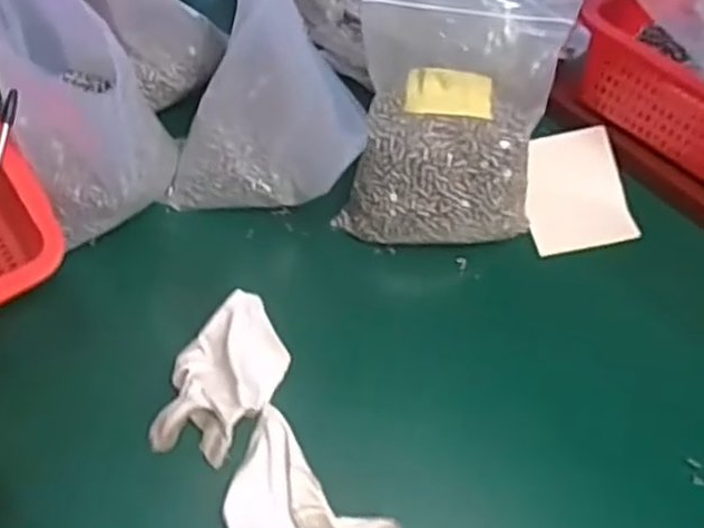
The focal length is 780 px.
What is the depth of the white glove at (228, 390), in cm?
59.8
